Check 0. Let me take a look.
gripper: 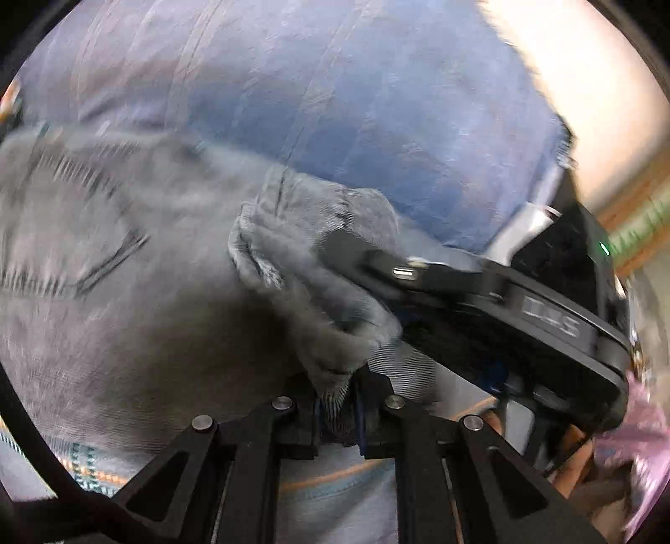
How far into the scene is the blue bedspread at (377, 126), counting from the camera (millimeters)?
320
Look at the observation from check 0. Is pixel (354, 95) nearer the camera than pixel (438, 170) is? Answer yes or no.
yes
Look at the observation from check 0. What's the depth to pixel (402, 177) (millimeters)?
392
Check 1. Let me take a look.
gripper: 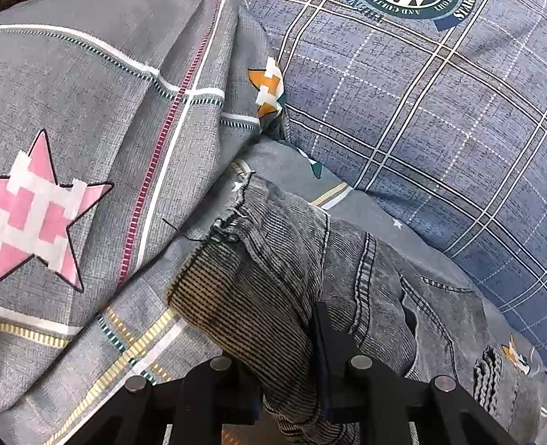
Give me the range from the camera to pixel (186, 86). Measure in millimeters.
224
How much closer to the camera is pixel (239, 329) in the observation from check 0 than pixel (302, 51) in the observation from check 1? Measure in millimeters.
138
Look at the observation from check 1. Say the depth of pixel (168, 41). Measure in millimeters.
213
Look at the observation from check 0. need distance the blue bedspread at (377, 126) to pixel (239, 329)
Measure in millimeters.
333
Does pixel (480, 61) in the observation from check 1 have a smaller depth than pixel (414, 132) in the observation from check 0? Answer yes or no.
yes
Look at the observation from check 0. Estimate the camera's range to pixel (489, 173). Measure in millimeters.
430
